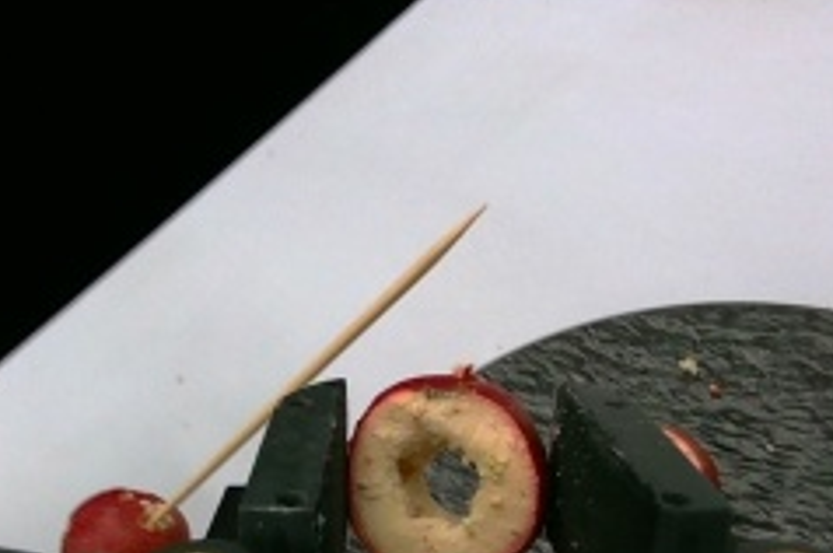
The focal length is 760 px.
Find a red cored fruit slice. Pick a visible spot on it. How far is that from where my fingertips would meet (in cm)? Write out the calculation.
Where the fingertips would meet: at (447, 439), depth ~ 11.2 cm
Red cored fruit slice: at (442, 421), depth ~ 8.4 cm
Ahead = object depth - fingertip depth = 8.4 - 11.2 = -2.8 cm
Right of the fingertips ~ -0.3 cm
Down from the fingertips ~ -0.4 cm
Total distance = sqrt(ahead**2 + right**2 + down**2) = sqrt((-2.8)**2 + (-0.3)**2 + (-0.4)**2) = 2.8 cm
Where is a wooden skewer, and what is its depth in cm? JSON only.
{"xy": [435, 250], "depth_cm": 34.3}
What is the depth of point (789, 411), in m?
0.20
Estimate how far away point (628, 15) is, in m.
0.40
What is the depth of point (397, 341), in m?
0.31
